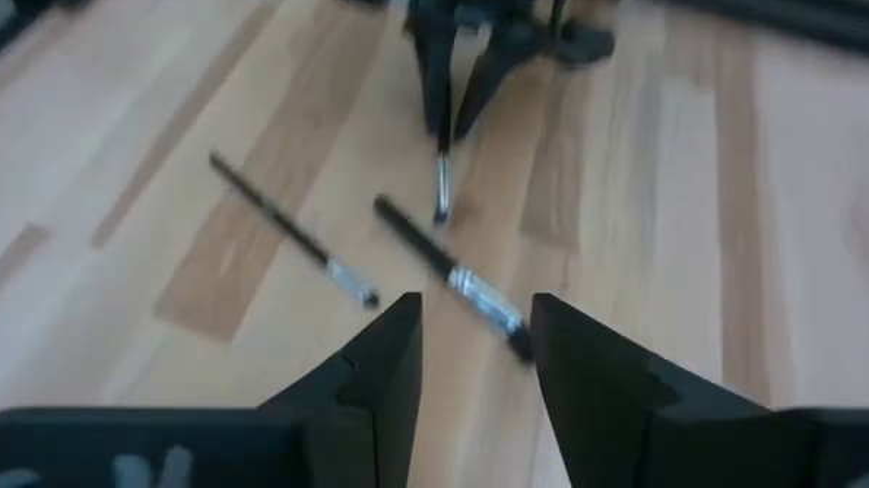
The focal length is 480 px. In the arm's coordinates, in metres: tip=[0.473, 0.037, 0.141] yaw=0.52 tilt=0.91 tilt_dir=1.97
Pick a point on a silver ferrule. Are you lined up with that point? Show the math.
Silver ferrule: at (468, 284)
Spot straight below the gripper: (409, 418)
Gap right in the image: about 0.030 m
Gap up in the image: about 0.071 m
Image right, in the arm's axes = (cos(yaw), sin(yaw)) = (cos(0.52), sin(0.52)) = (0.868, 0.497)
Image up, in the arm's axes = (-sin(yaw), cos(yaw)) = (-0.497, 0.868)
Move = gap right * image right + gap up * image up = 0.030 * (0.868, 0.497) + 0.071 * (-0.497, 0.868) = (-0.009, 0.077) m
Goal = tip + move = (0.473, 0.037) + (-0.009, 0.077) = (0.464, 0.114) m
Length of the move = sqrt((-0.009)^2 + 0.077^2) = 0.078 m
Lined up (within 0.02 m)? 0.078 >= 0.02, so no
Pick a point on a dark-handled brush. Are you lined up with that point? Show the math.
Dark-handled brush: at (341, 275)
Spot straight below the gripper: (409, 418)
Gap right in the image: about -0.041 m
Gap up in the image: about 0.075 m
Image right, in the arm's axes = (cos(yaw), sin(yaw)) = (cos(0.52), sin(0.52)) = (0.868, 0.497)
Image up, in the arm's axes = (-sin(yaw), cos(yaw)) = (-0.497, 0.868)
Move = gap right * image right + gap up * image up = -0.041 * (0.868, 0.497) + 0.075 * (-0.497, 0.868) = (-0.073, 0.045) m
Goal = tip + move = (0.473, 0.037) + (-0.073, 0.045) = (0.400, 0.082) m
Length of the move = sqrt((-0.073)^2 + 0.045^2) = 0.086 m
Lined up (within 0.02 m)? 0.086 >= 0.02, so no
